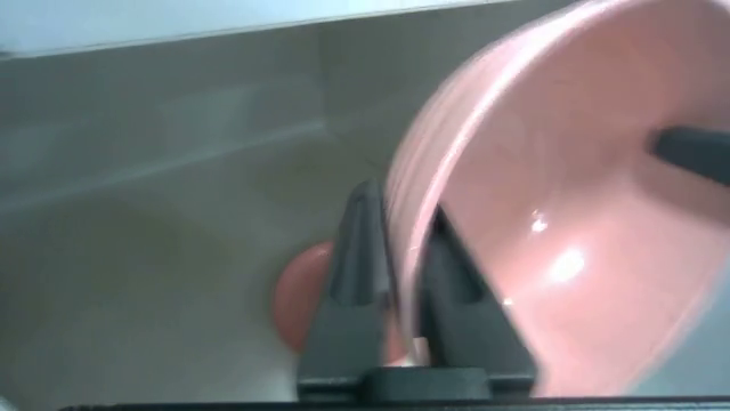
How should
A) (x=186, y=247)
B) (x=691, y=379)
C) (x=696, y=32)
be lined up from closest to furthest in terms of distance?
1. (x=696, y=32)
2. (x=691, y=379)
3. (x=186, y=247)

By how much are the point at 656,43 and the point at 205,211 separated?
451 millimetres

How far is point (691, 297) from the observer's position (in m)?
0.14

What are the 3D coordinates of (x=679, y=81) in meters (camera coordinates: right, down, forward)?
(0.111, -0.045, 0.127)

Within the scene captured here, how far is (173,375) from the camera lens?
0.30 metres

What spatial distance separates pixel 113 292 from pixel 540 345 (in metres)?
0.37

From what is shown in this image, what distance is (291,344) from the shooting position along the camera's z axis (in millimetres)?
327

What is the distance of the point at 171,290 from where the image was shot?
36.2 cm

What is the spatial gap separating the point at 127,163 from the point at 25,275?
0.668ft

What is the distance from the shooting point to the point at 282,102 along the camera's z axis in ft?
2.04

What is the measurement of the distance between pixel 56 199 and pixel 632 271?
1.879 ft

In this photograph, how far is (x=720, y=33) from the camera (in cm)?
11.0

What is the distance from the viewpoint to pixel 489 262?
0.16m

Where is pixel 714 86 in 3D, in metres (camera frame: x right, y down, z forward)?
(0.120, -0.042, 0.123)

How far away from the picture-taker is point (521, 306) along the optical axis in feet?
0.53

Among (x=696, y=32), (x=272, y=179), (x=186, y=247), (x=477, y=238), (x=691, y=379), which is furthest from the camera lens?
(x=272, y=179)

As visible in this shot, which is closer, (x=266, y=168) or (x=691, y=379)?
(x=691, y=379)

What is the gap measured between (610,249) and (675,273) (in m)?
0.02

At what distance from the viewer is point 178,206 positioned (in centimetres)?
46.3

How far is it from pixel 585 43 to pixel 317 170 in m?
0.46

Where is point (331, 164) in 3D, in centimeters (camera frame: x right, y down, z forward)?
(-4.7, -7.1, 57.5)

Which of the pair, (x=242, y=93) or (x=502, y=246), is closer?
(x=502, y=246)

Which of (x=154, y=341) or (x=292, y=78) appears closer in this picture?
(x=154, y=341)
